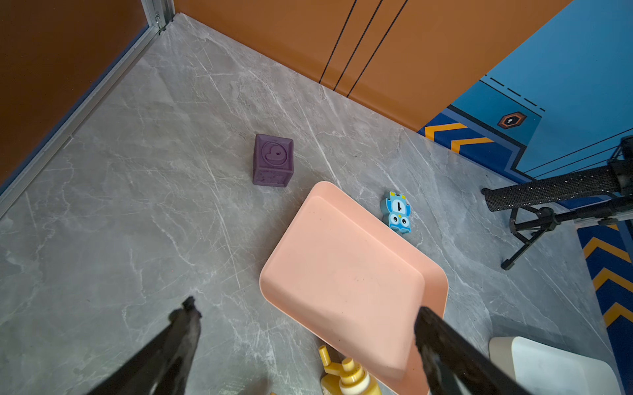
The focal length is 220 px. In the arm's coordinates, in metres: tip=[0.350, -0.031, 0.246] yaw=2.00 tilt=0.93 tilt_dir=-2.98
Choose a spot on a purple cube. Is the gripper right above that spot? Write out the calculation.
Purple cube: pixel (272, 160)
Where the gripper would land: (251, 306)
Offset right in the image ≈ 0.007 m
Offset up in the image ≈ 0.178 m
Image right, in the arm's axes = (cos(yaw), sin(yaw)) = (cos(2.00), sin(2.00)) = (-0.416, 0.909)
Image up, in the arm's axes = (-sin(yaw), cos(yaw)) = (-0.909, -0.416)
Move = offset right × image right + offset up × image up = 0.007 × (-0.416, 0.909) + 0.178 × (-0.909, -0.416) = (-0.165, -0.068) m
New position = tip + move = (0.350, -0.031) + (-0.165, -0.068) = (0.185, -0.099) m
Distance to move = √((-0.165)² + (-0.068)²) = 0.178 m
Lined up (within 0.02 m)? 0.178 ≥ 0.02, so no
